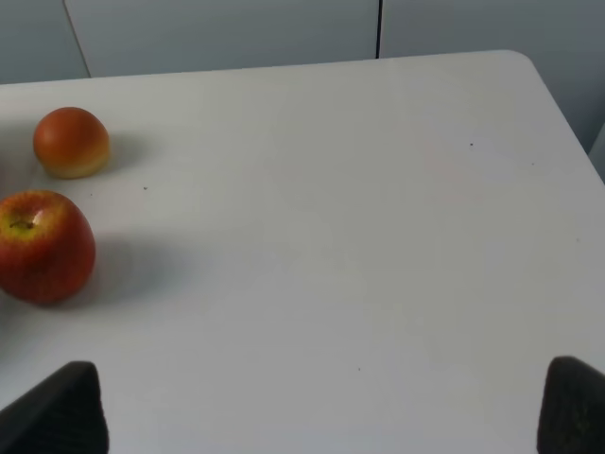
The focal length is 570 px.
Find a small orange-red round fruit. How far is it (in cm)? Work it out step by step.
Location: (71, 142)
Opposite edges: (71, 107), (71, 178)
Apparent size = 178 - 107 = 71 px
True size ≈ 6.6 cm
Depth = focal length × true size / apparent size = 570 × 6.6 / 71 = 53.0 cm
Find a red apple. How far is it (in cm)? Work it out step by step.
Location: (43, 246)
Opposite edges: (47, 190), (47, 304)
Apparent size = 304 - 190 = 114 px
True size ≈ 8.6 cm
Depth = focal length × true size / apparent size = 570 × 8.6 / 114 = 43.0 cm
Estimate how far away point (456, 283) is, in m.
0.452
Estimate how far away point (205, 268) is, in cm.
47.0
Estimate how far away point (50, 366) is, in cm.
41.6
